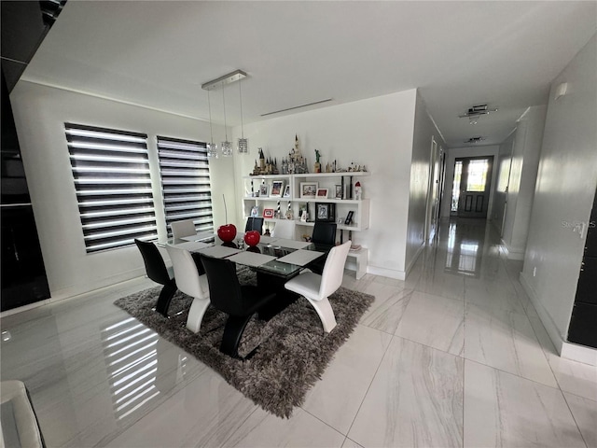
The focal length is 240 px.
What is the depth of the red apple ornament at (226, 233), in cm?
289.5
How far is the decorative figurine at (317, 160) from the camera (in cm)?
381.1
